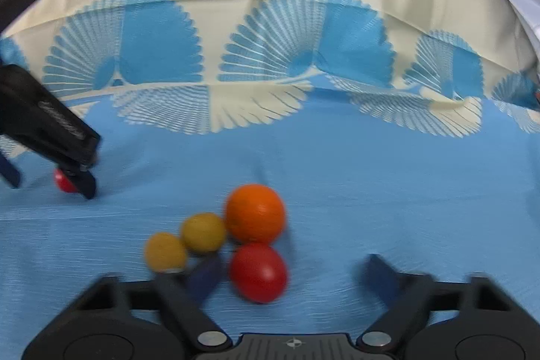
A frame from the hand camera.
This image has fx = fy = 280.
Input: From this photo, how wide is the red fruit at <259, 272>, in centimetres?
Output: 2.8 cm.
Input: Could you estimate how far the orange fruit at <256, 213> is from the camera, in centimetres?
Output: 14.8 cm.
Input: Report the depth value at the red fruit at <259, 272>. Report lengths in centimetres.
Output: 12.9 cm.
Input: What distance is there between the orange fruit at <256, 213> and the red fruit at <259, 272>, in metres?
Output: 0.034 m.
